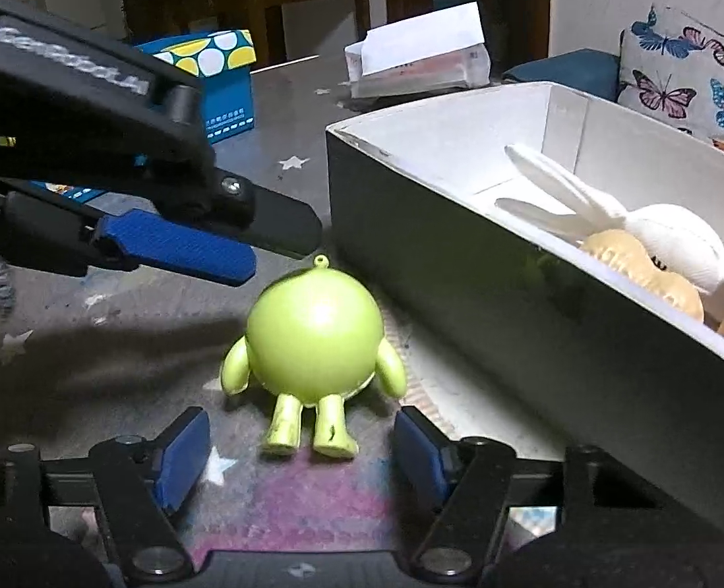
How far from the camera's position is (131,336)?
0.697ft

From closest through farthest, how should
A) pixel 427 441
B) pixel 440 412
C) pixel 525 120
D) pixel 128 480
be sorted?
pixel 128 480
pixel 427 441
pixel 440 412
pixel 525 120

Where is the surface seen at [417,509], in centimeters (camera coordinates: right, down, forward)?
(1.9, 6.9, 14.8)

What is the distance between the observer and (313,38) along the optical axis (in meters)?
2.550

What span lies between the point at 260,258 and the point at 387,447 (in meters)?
0.136

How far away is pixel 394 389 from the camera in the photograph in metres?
0.162

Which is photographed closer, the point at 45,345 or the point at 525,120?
the point at 45,345

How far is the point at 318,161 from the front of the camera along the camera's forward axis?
0.365 m

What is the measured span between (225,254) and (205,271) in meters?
0.011

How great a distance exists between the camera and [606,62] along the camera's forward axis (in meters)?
1.345

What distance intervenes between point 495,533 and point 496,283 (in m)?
0.109

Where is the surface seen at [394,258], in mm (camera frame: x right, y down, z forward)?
(14, -15, 213)

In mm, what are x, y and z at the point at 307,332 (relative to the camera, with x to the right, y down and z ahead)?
(-17, 12, 153)

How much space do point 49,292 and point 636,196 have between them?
1.206 feet

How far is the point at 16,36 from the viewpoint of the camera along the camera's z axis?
0.067 meters

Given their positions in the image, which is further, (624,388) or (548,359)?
(548,359)

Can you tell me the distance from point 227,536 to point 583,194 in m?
0.211

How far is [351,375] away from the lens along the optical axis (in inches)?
6.18

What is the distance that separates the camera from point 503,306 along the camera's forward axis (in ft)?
0.548

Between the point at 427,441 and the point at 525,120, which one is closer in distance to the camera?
the point at 427,441

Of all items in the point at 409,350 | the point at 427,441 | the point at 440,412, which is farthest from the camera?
the point at 409,350

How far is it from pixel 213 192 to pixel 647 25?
1761mm

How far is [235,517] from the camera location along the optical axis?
14.4 centimetres
